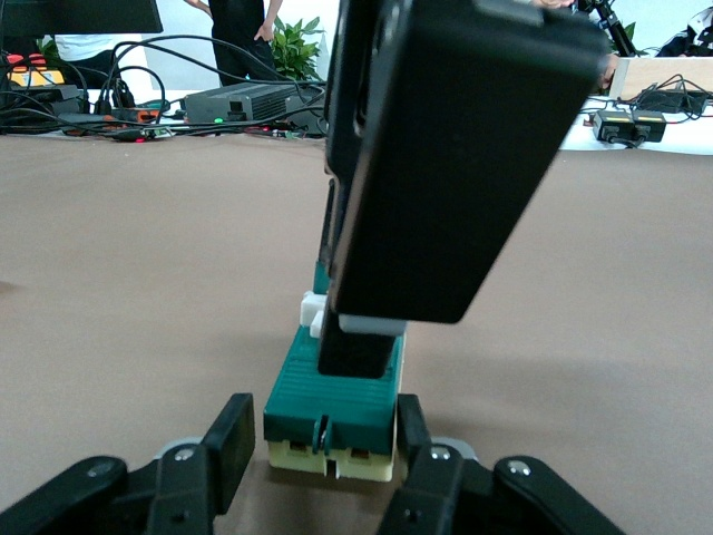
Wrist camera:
closer one (point x=187, y=468, the load switch at x=334, y=391): point x=187, y=468
point x=679, y=235 z-depth: 328 millimetres
depth at point x=387, y=175: 83 millimetres
depth of point x=273, y=98: 747 millimetres
range the load switch at x=334, y=391 to point x=314, y=459: 24 millimetres
point x=552, y=182 camera depth: 451 millimetres
depth at point x=314, y=459: 147 millimetres
